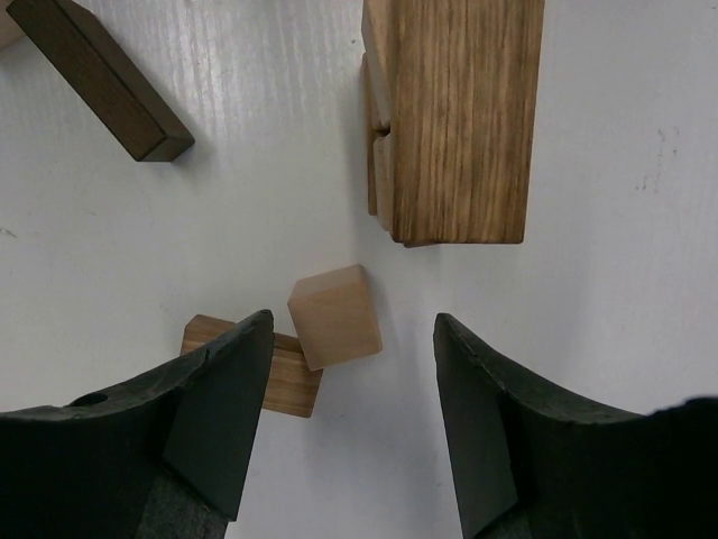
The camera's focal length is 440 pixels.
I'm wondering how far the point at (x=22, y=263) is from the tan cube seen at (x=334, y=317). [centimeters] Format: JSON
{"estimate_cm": 13.6}
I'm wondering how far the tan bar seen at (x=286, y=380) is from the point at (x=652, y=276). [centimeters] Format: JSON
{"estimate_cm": 16.9}
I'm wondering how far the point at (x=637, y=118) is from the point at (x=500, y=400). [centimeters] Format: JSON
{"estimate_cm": 16.1}
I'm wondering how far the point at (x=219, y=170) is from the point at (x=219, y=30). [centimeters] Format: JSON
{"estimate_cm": 5.2}
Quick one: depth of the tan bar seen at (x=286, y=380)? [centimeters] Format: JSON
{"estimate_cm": 18.7}
